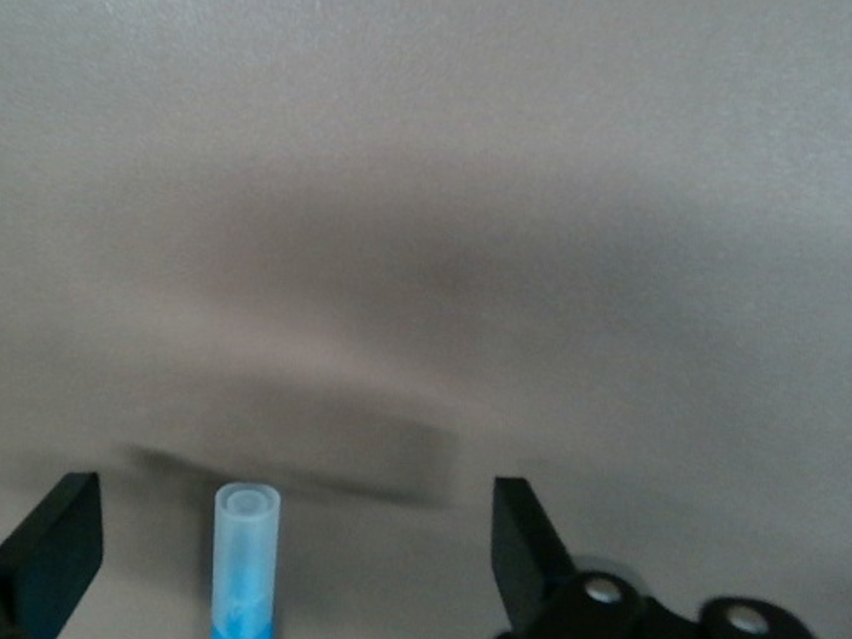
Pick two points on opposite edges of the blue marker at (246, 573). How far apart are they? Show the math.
True size: about 1.5 cm
Edge pixels: (214, 572), (275, 574)
Size in the image = sqrt((275 - 214)^2 + (574 - 572)^2) = 61 px
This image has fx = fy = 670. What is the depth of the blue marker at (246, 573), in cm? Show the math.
Depth = focal length * true size / size in the image = 670 * 1.5 / 61 = 16.5 cm
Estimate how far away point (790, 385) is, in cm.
15.5
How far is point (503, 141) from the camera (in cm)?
14.3
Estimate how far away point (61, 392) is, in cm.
15.9
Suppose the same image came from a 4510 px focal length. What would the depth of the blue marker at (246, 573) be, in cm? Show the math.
Depth = focal length * true size / size in the image = 4510 * 1.5 / 61 = 110.9 cm
